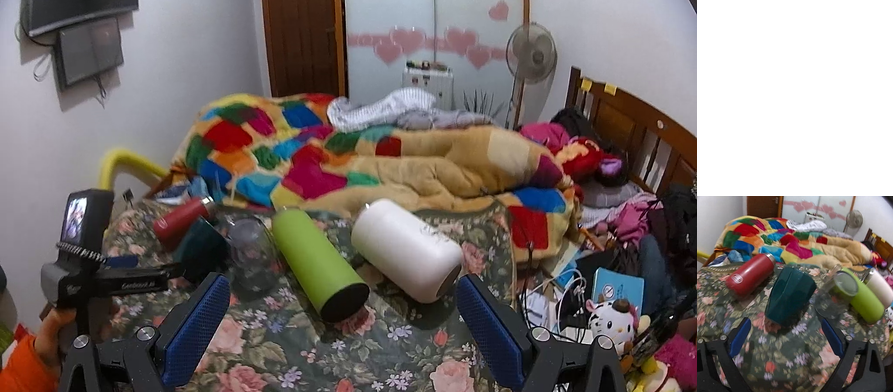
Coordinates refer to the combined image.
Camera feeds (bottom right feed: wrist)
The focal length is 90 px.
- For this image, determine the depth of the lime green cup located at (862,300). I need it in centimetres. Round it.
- About 16 centimetres.
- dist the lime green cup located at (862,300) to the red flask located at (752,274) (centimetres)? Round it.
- The distance is about 25 centimetres.
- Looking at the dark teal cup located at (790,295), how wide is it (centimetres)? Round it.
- Close to 6 centimetres.
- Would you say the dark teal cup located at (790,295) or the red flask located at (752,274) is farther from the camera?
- The red flask is deeper.
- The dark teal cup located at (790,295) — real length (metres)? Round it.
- Best guess, 0.09 metres.
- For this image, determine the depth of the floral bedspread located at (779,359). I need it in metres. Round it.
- About 0.13 metres from the camera.
